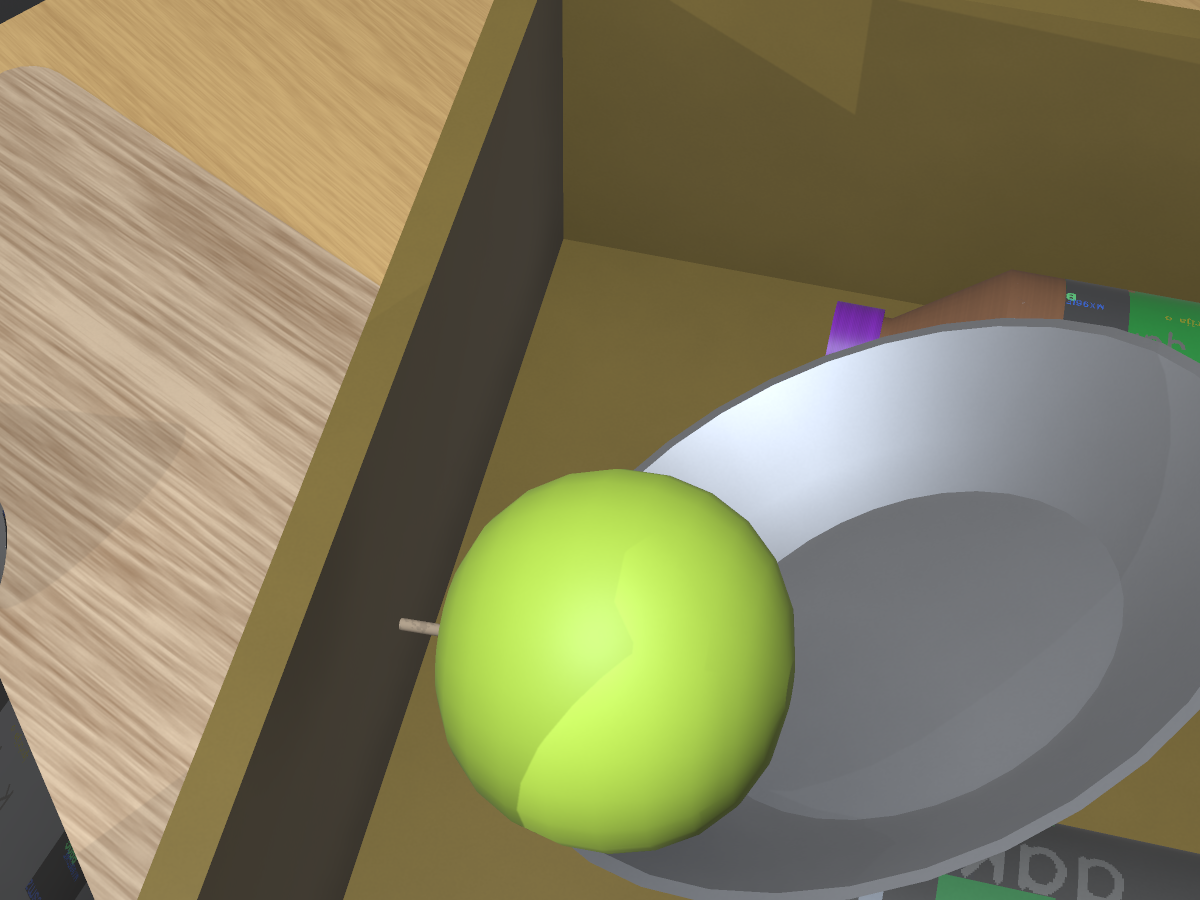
Say which is nearer to the lens: the plate @ <953, 597> or the spot at pixel <741, 179>. Reply in plain English.
Answer: That's the plate @ <953, 597>.
How far away does the spot at pixel <417, 681> sit from the point where this was shot? In millimetres, please. Reply in plain English.
Answer: 547 mm.
Estimate how far from the lens the spot at pixel <570, 365> is. In millimetres, please. Reply in plain English.
Answer: Close to 611 mm.
What distance separates the spot at pixel <878, 699> from the plate @ <953, 597>? In millimetres, please. Reply in plain English.
Answer: Around 31 mm, point to point.
Please tell me the depth of the spot at pixel <797, 403> as seen from the camera. In millimetres, please. Reply in plain English.
Answer: Around 512 mm.
